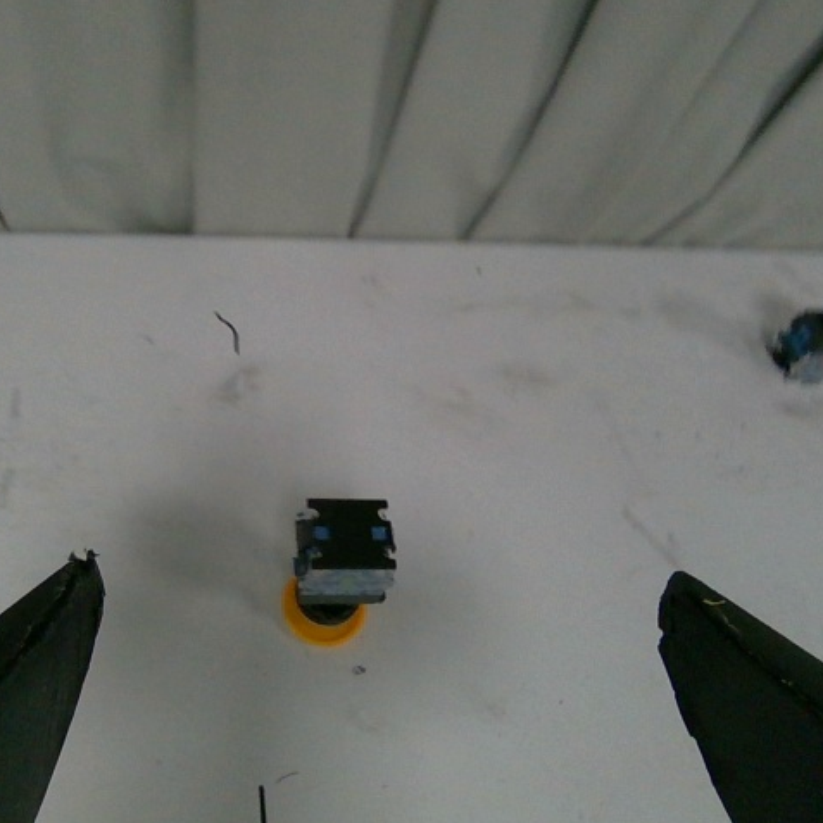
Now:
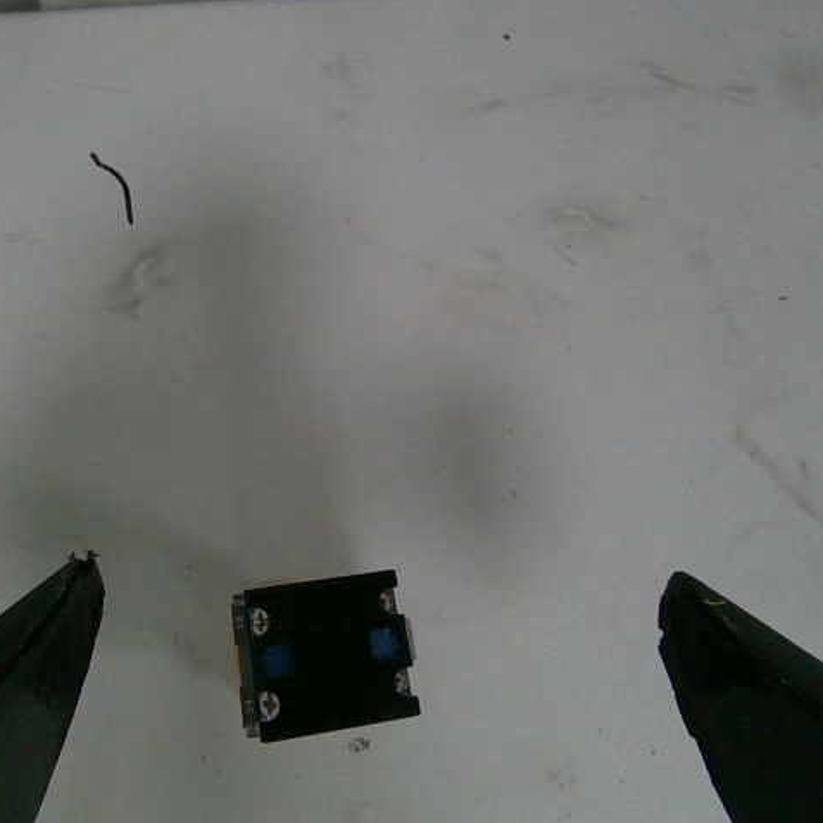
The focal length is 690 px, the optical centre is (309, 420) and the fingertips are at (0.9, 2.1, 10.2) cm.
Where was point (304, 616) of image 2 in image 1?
[337, 514]
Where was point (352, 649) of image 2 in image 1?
[362, 533]
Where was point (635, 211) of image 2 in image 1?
[559, 375]
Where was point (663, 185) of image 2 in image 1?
[578, 361]
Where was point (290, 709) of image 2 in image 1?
[326, 555]
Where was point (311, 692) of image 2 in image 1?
[338, 548]
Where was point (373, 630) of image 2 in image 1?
[373, 527]
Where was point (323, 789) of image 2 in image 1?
[333, 694]
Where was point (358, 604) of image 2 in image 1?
[365, 513]
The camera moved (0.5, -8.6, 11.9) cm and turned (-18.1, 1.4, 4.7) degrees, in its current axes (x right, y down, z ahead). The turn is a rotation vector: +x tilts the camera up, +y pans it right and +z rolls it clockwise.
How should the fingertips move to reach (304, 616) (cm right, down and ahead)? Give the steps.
Match in image 1: (337, 514)
Lens distortion: small
Corrected for the turn = (337, 514) rotated by (18.1, -1.4, -4.7) degrees = (319, 292)
Parallax in y = 292 - 616 = -324 px
Pixels from centre = 292 - 420 = -128 px
Depth = (focal length · move down - pixels from centre · move ahead) / parallax = (690 · (-8.6) - (-128) · 11.9) / (-324) = (-5934 - (-1523.2)) / (-324) = -4410.8 / (-324) = 13.6 cm
Right of the camera = (x - centre x) · depth / focal length = (304 - 309) · 13.6 / 690 = -0.1 cm
Down from the camera = (y - centre y) · depth / focal length = (616 - 420) · 13.6 / 690 = 3.9 cm
Offset = (right, down, depth) - fingertips = (-0.1, 3.9, 13.6) - (0.9, 2.1, 10.2) = (-1.0, 1.8, 3.4) cm
Would closing now pinch that exact spot? no
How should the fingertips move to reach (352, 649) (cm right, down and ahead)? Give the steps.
Match in image 1: (362, 533)
Lens distortion: small
Corrected for the turn = (362, 533) rotated by (18.1, -1.4, -4.7) degrees = (345, 309)
Parallax in y = 309 - 649 = -340 px
Pixels from centre = 309 - 420 = -111 px
Depth = (focal length · move down - pixels from centre · move ahead) / parallax = (690 · (-8.6) - (-111) · 11.9) / (-340) = (-5934 - (-1320.9)) / (-340) = -4613.1 / (-340) = 13.6 cm
Right of the camera = (x - centre x) · depth / focal length = (352 - 309) · 13.6 / 690 = 0.8 cm
Down from the camera = (y - centre y) · depth / focal length = (649 - 420) · 13.6 / 690 = 4.5 cm
Offset = (right, down, depth) - fingertips = (0.8, 4.5, 13.6) - (0.9, 2.1, 10.2) = (-0.1, 2.4, 3.4) cm
Would closing now pinch that exact spot? no
